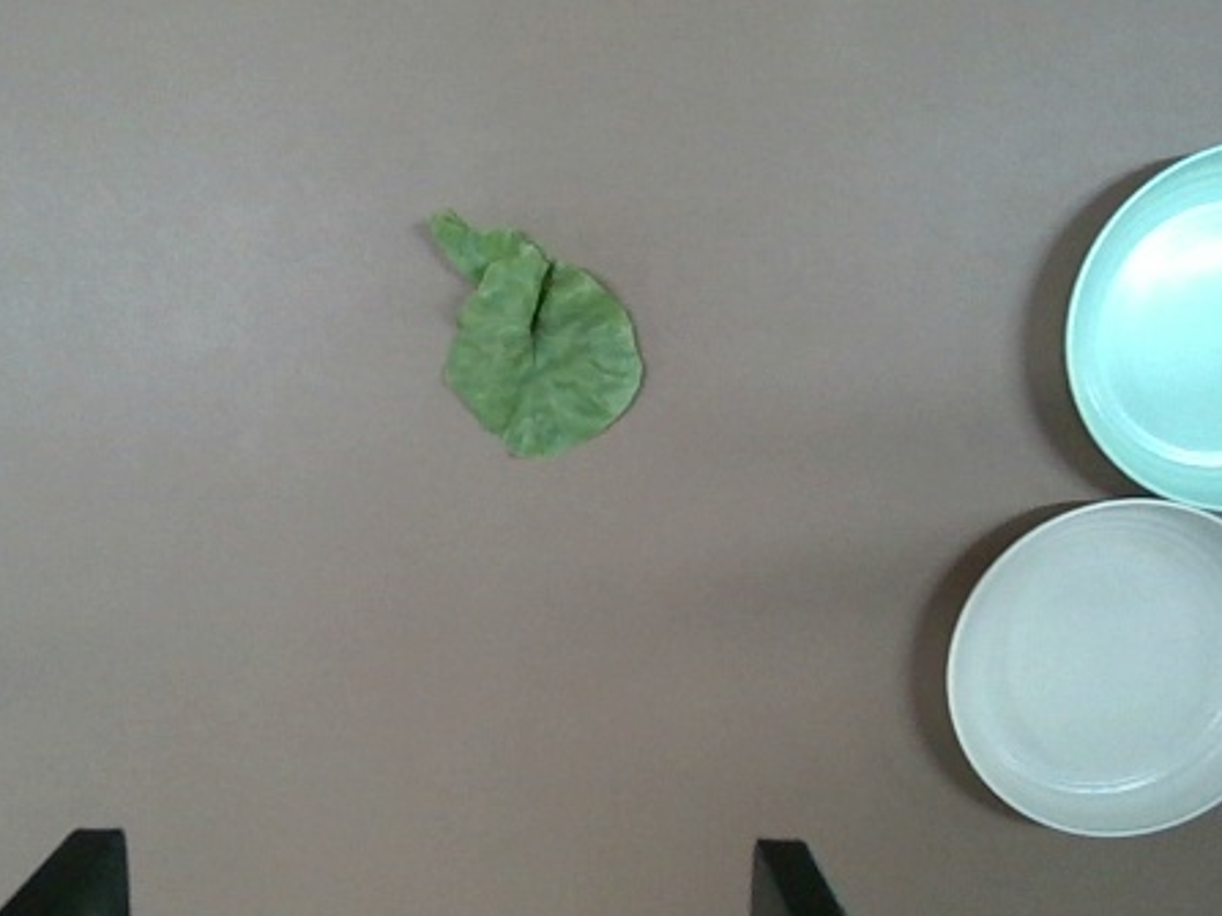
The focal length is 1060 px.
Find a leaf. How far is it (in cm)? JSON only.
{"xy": [545, 356], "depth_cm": 59.1}
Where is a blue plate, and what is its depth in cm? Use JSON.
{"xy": [1220, 329], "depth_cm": 58.0}
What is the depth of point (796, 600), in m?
0.61
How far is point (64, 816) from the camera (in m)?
0.64
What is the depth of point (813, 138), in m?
0.58
